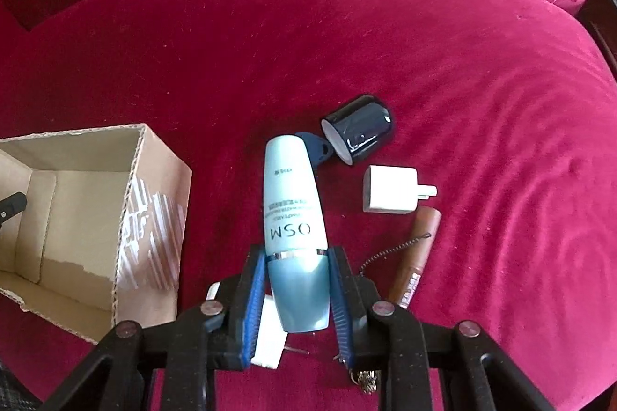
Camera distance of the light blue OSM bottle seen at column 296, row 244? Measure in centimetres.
Somewhere near 11.3 cm.
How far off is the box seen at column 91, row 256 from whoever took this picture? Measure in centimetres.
Maybe 17.8 cm.
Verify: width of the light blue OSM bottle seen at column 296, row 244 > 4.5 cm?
No
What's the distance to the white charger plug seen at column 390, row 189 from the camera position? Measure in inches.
Close to 6.4 in.
